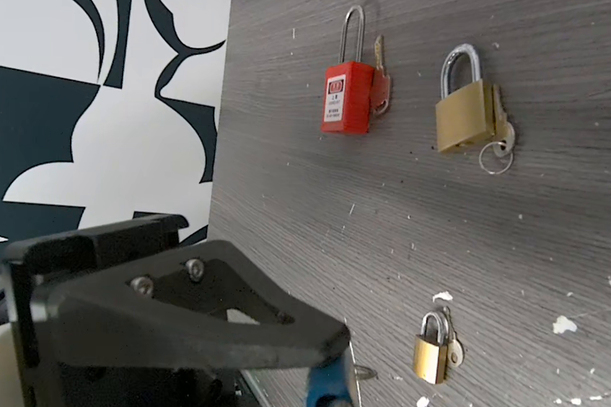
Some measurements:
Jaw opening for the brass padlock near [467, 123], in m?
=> Approximately 0.029 m.
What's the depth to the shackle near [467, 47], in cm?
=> It's roughly 25.7 cm from the lens.
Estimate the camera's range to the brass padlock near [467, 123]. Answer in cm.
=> 24.9 cm or so.
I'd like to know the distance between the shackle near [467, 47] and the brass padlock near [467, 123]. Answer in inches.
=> About 1.6 in.
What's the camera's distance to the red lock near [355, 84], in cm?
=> That's 34.0 cm.
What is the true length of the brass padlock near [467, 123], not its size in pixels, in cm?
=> Approximately 5.6 cm.
